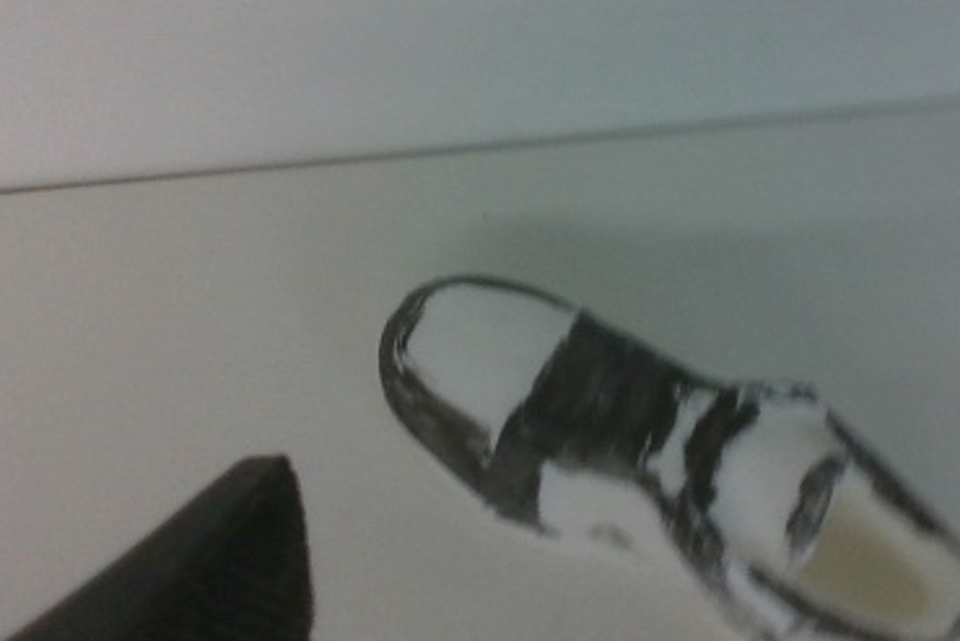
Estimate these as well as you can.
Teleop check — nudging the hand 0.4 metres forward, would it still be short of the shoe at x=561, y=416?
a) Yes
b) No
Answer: b)
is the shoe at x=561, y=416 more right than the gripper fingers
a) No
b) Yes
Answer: a)
